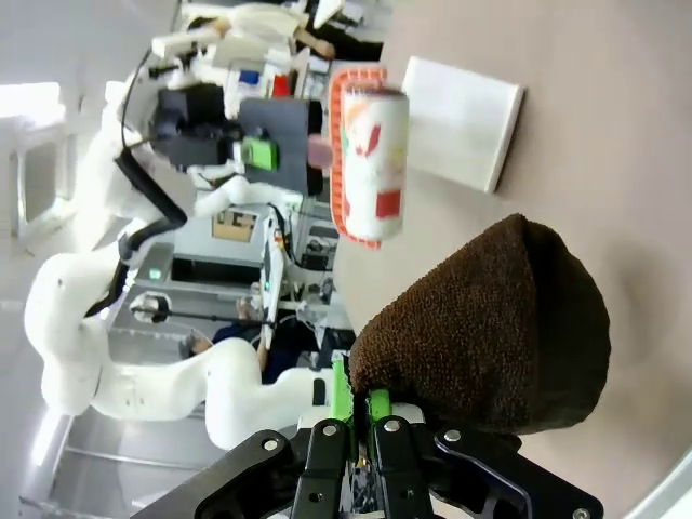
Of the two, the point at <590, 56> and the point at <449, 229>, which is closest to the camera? point at <590, 56>
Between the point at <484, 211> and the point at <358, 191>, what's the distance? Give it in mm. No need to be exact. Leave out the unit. 161
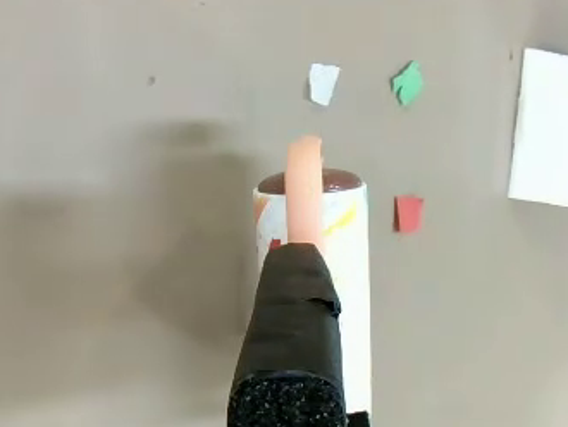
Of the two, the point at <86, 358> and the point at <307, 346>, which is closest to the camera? point at <307, 346>
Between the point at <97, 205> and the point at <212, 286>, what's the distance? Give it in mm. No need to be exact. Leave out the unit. 67
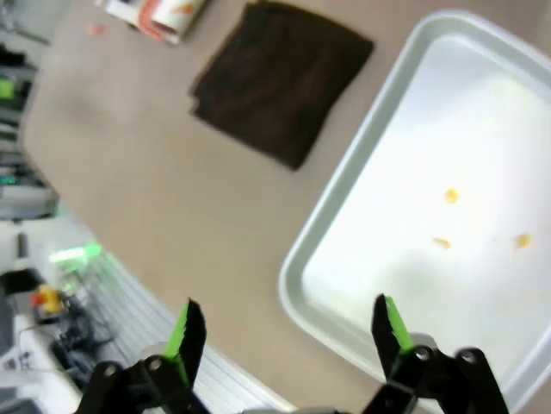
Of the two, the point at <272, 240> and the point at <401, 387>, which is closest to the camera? point at <401, 387>
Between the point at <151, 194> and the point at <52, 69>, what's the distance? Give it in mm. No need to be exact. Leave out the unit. 473
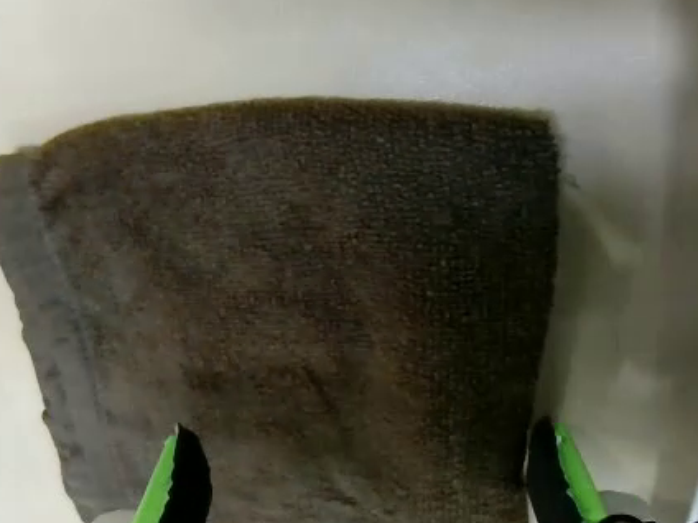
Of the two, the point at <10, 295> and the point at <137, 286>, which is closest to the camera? point at <137, 286>
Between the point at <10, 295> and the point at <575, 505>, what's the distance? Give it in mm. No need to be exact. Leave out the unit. 189
